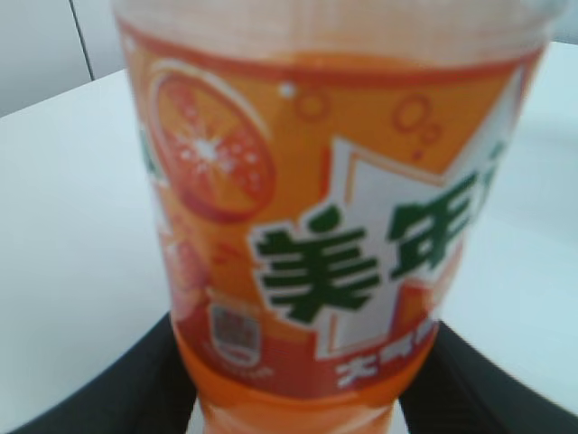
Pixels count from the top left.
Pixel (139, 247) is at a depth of 257 mm.
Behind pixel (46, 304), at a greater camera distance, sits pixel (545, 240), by 35 mm.
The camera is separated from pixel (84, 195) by 300 mm.
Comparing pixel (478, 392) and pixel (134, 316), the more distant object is pixel (134, 316).
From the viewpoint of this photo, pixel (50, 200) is 296 mm away.
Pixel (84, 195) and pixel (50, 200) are 21 mm apart.
